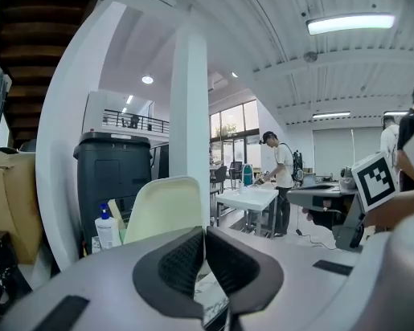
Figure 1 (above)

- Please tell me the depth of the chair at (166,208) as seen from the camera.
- 13.5cm.
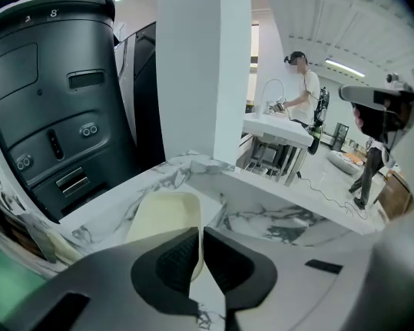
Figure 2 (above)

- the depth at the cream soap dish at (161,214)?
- 12.8cm.
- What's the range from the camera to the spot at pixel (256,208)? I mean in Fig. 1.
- 92.5cm.
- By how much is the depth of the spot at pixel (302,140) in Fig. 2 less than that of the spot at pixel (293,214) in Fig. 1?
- 175.7cm.
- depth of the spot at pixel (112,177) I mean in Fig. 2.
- 36.9cm.
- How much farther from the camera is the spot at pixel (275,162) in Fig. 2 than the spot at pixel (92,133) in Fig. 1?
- 88.1cm.
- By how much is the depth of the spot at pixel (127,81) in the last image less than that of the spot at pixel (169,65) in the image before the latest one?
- 312.6cm.
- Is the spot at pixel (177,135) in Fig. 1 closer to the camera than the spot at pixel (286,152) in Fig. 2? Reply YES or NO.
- YES.
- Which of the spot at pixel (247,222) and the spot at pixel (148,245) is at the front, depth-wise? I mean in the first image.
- The spot at pixel (148,245).
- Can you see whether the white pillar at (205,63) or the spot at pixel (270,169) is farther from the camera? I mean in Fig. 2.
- The spot at pixel (270,169).
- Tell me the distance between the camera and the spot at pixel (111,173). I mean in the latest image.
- 36.3cm.
